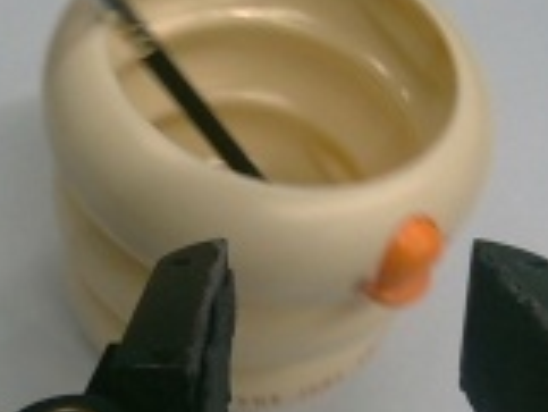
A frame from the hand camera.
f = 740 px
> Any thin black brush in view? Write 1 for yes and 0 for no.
1
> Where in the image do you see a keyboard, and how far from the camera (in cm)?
keyboard not visible
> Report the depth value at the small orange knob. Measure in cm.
14.6 cm
